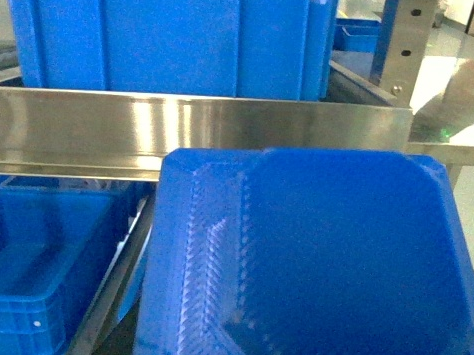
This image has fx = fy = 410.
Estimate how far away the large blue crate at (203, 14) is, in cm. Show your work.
True span ~ 31.6 cm
Opposite edges: (11, 14), (335, 14)
Apparent span = 335 - 11 = 324 px
Distance from the camera = focal length * true span / apparent span = 410 * 31.6 / 324 = 40.0 cm
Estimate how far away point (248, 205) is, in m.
0.075
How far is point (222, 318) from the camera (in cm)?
6.5
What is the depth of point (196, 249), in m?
0.073
